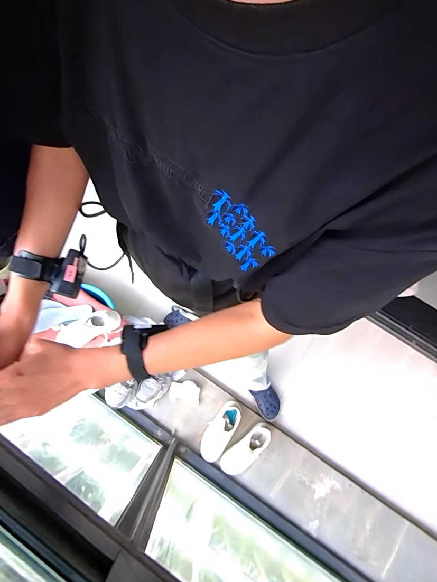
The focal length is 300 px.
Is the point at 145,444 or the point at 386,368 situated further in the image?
the point at 386,368

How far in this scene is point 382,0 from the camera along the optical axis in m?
0.121

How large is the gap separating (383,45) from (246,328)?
0.291 m

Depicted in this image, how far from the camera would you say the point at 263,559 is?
1029mm

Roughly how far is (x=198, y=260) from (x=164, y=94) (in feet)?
0.694

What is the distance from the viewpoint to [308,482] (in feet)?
4.065

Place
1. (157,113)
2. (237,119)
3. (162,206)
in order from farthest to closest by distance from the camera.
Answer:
(162,206) → (157,113) → (237,119)

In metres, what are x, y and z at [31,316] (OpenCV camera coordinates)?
(-0.272, 0.036, 0.437)

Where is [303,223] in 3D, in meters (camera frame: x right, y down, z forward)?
(0.062, -0.049, 0.218)

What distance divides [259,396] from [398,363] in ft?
2.655

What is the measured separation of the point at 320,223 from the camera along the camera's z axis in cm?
21.5

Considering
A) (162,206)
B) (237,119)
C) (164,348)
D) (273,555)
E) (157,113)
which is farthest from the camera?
(273,555)

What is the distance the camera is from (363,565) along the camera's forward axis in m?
1.160

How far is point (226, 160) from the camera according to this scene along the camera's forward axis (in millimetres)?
202

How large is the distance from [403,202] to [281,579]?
4.185 feet

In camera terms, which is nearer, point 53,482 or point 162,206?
point 162,206

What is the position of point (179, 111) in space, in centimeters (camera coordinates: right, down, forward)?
(-2.5, -11.6, 19.3)

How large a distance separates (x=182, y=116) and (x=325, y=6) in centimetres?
9.7

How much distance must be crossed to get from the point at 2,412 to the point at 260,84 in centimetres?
44.3

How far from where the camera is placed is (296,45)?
5.42 inches

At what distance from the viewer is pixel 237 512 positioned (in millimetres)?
1157

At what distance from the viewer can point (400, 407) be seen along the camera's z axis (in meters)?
1.426

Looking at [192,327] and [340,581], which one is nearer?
[192,327]
